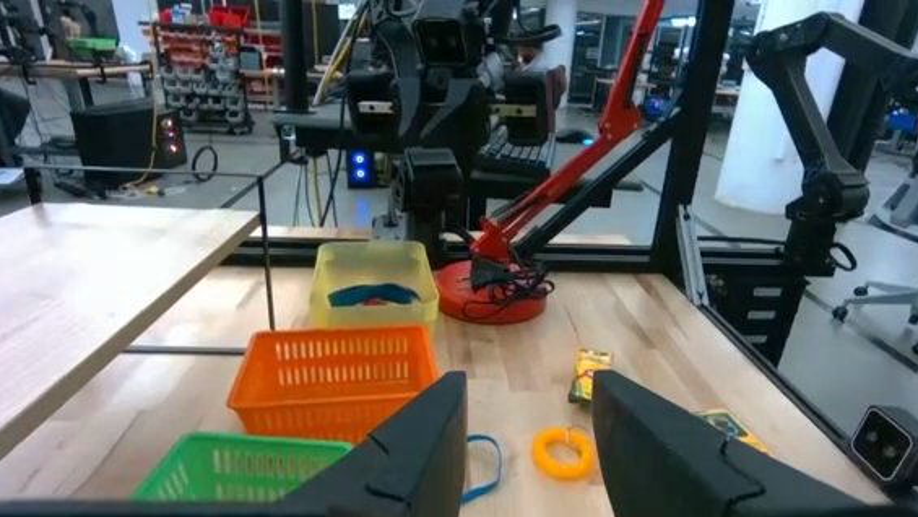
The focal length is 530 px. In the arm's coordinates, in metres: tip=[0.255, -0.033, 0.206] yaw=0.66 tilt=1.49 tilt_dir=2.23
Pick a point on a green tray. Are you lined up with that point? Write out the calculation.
Green tray: pixel (218, 469)
Going straight down, the gripper lands: below the picture
Offset right in the picture ≈ -0.176 m
Offset up in the picture ≈ 0.170 m
Picture right, in the arm's axes = (cos(yaw), sin(yaw)) = (cos(0.66), sin(0.66)) = (0.790, 0.613)
Picture up, in the arm's axes = (-sin(yaw), cos(yaw)) = (-0.613, 0.790)
Move = offset right · picture right + offset up · picture up = -0.176 · (0.790, 0.613) + 0.170 · (-0.613, 0.790) = (-0.243, 0.026) m
Goal = tip + move = (0.255, -0.033) + (-0.243, 0.026) = (0.012, -0.007) m
Length of the move = √((-0.243)² + 0.026²) = 0.244 m
Lined up (within 0.02 m)? 0.244 ≥ 0.02, so no
